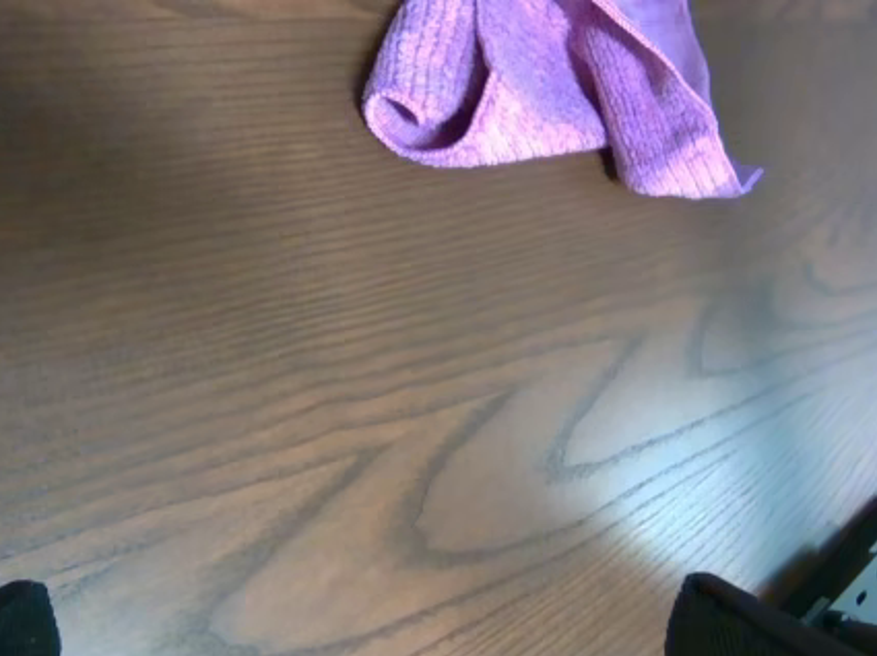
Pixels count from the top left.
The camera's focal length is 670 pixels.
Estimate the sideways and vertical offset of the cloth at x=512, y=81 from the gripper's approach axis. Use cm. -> right by 7.4 cm and up by 5.7 cm
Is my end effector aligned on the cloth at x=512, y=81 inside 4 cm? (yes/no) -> no
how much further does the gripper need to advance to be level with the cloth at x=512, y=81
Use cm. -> 26.1 cm
